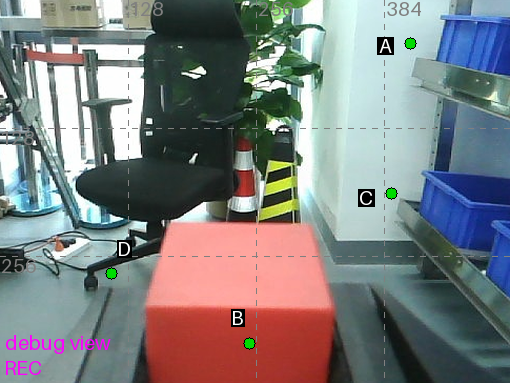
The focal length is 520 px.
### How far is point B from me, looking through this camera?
About 0.09 meters from the camera.

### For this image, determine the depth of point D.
Roughly 2.20 meters from the viewpoint.

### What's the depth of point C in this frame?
Its depth is about 2.17 meters.

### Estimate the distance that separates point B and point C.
Estimated: 2.15 meters.

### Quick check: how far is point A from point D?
roughly 1.51 meters

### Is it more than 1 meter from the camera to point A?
yes

